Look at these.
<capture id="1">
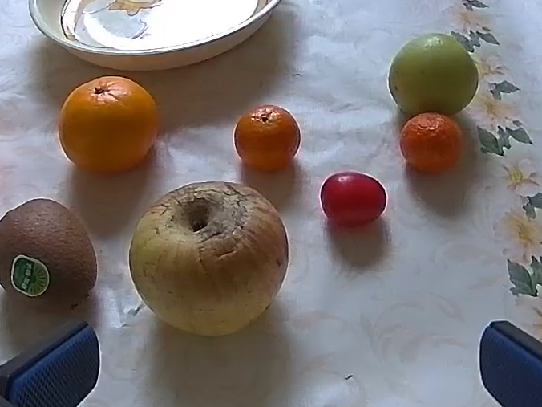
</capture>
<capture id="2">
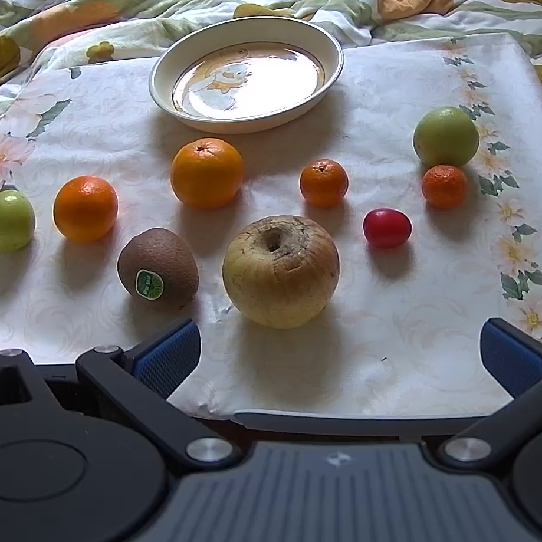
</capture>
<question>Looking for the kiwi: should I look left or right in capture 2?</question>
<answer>Left</answer>
